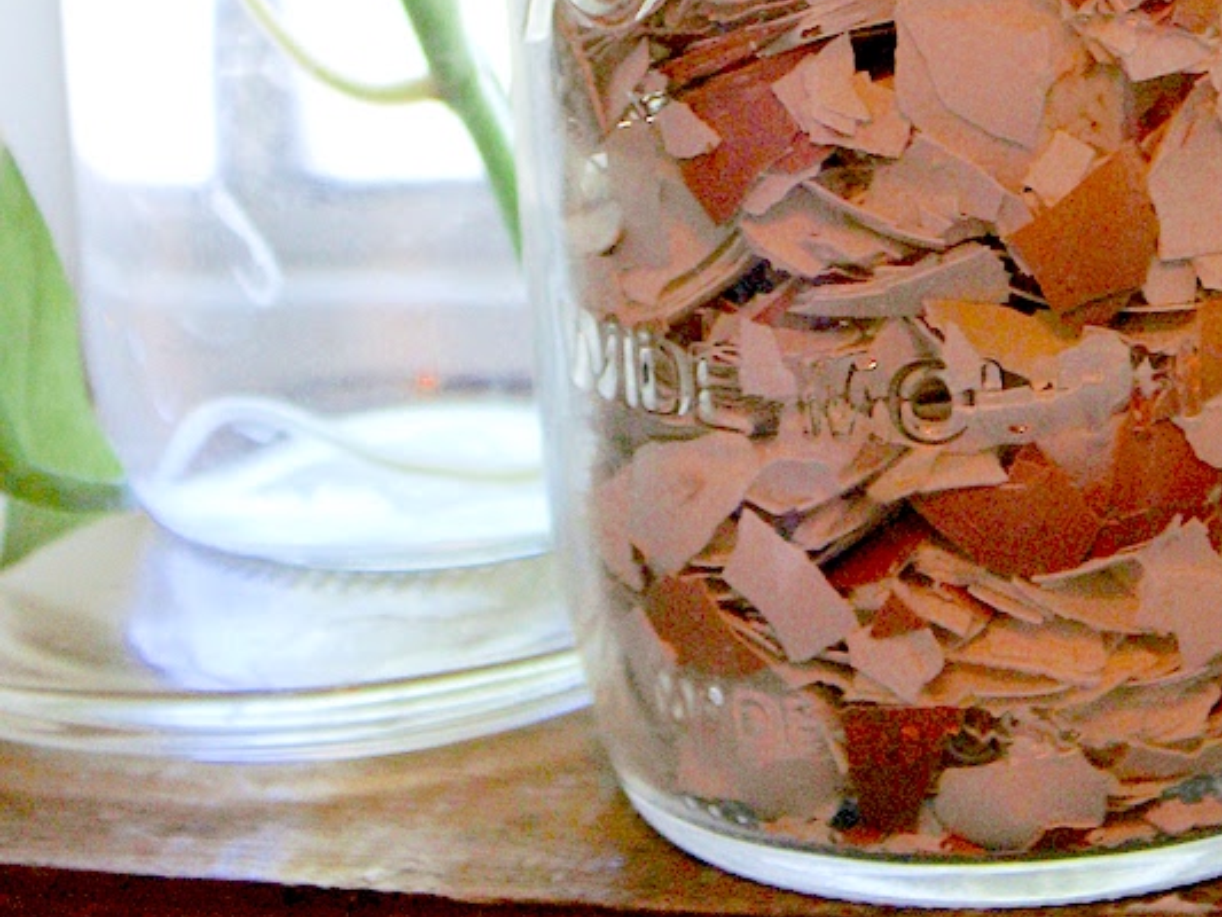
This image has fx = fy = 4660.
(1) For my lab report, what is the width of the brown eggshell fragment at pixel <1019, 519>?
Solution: 1.5 centimetres
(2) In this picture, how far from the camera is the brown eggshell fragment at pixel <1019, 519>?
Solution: 38.4 centimetres
